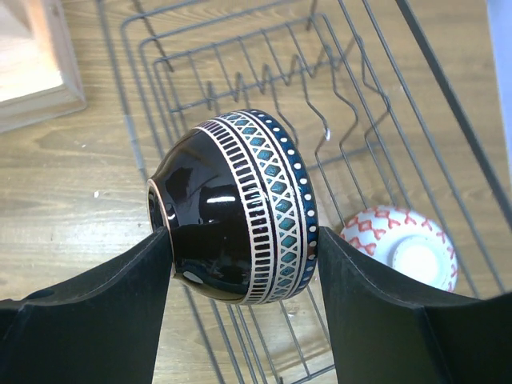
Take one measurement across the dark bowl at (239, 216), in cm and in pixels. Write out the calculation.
Physical size ≈ 9.6 cm
Opposite edges: (202, 123), (265, 302)
Size in the image = √((265 - 202)² + (302 - 123)²) = 190 px
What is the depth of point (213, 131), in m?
0.151
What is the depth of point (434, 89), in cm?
39.4
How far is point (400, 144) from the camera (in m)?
0.376
